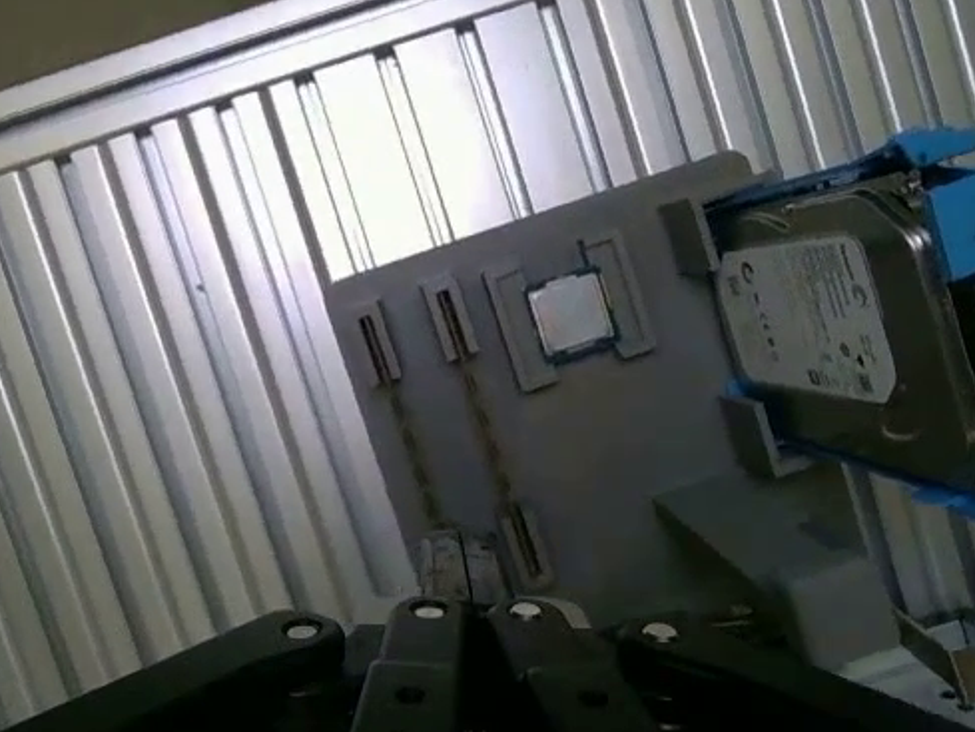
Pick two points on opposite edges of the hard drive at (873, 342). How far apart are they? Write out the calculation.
True size ≈ 10.6 cm
Endpoints: (844, 168), (896, 475)
Size in the image = √((896 - 844)² + (475 - 168)²) = 311 px
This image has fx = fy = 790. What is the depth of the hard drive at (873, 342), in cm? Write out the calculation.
Depth = focal length · true size / size in the image = 790 · 10.6 / 311 = 26.9 cm
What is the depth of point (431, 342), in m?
0.36
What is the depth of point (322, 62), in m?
0.37
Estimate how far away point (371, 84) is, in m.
0.37
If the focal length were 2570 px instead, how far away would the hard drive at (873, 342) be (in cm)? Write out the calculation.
Depth = focal length · true size / size in the image = 2570 · 10.6 / 311 = 87.6 cm
